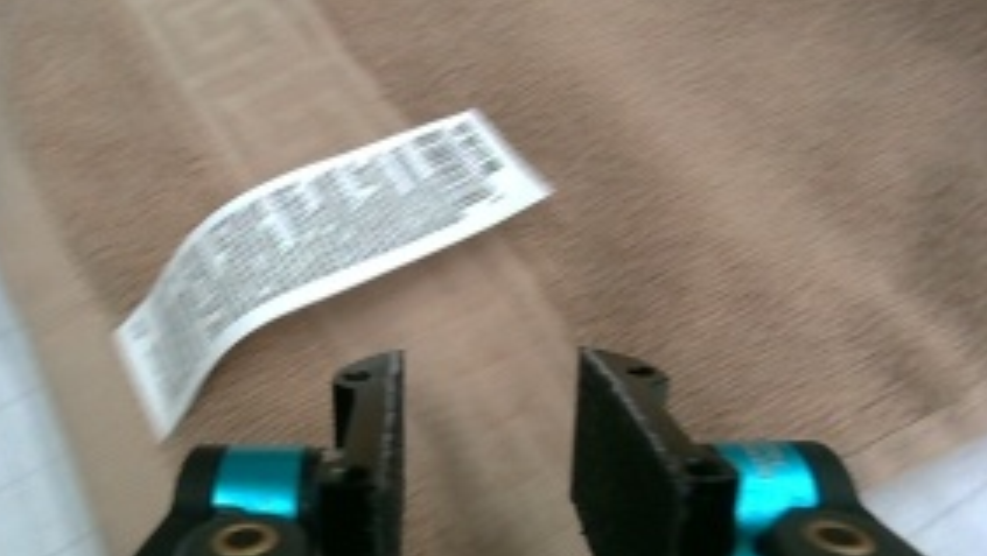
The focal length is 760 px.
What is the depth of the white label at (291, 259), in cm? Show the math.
Physical size ≈ 9.6 cm
Edges: (128, 363), (495, 131)
Apparent size = √((495 − 128)² + (363 − 131)²) = 434 px
Depth = focal length × physical size / apparent size = 760 × 9.6 / 434 = 16.8 cm
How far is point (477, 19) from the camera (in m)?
0.192
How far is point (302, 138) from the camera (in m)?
0.183
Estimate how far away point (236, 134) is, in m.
0.186
